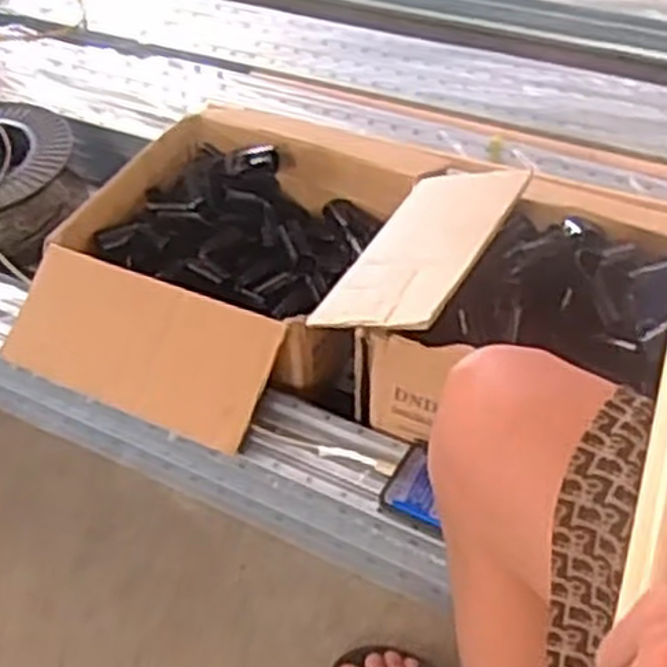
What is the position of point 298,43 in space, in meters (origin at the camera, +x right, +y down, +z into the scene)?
(-0.055, -0.458, 1.519)

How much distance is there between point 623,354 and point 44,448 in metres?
0.65

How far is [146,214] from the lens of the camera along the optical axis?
110.1 centimetres

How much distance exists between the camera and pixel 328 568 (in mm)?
1007

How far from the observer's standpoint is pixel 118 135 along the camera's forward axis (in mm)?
1284

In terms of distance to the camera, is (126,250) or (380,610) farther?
(126,250)

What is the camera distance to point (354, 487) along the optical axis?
35.08 inches

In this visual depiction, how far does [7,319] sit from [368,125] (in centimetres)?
59.3

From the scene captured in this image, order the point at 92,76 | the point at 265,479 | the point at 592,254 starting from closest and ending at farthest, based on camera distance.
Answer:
the point at 265,479 → the point at 592,254 → the point at 92,76

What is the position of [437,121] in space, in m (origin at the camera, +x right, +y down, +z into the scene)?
(0.145, -0.297, 1.363)

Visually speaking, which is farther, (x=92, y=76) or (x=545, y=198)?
(x=92, y=76)

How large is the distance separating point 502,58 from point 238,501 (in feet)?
2.64

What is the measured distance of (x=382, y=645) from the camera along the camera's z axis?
95.1 centimetres

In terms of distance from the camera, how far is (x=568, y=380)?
0.54 m

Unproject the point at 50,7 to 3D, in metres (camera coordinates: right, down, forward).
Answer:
(-0.494, -0.568, 1.652)

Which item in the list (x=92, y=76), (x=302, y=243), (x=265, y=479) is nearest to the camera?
(x=265, y=479)

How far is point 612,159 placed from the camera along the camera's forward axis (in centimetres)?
130.0

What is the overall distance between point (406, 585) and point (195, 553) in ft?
0.73

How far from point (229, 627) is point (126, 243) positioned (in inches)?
17.03

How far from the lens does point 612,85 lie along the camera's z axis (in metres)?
1.40

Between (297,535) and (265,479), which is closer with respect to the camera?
(265,479)

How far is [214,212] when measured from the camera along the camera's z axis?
1.11m

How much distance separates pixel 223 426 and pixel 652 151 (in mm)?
728
